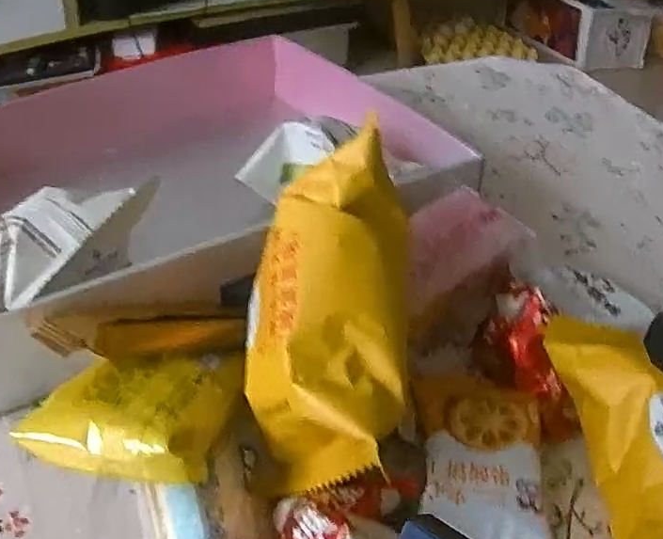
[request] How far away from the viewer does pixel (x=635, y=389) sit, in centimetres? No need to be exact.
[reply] 22 cm.
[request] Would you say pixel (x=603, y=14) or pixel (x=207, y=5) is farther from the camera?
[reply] Pixel (x=603, y=14).
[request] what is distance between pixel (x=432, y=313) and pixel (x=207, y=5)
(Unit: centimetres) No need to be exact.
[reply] 94 cm.
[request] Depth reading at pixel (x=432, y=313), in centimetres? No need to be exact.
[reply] 25 cm.
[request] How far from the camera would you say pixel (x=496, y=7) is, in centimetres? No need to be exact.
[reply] 163 cm.
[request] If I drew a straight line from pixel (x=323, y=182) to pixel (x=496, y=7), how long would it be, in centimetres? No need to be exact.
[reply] 160 cm.
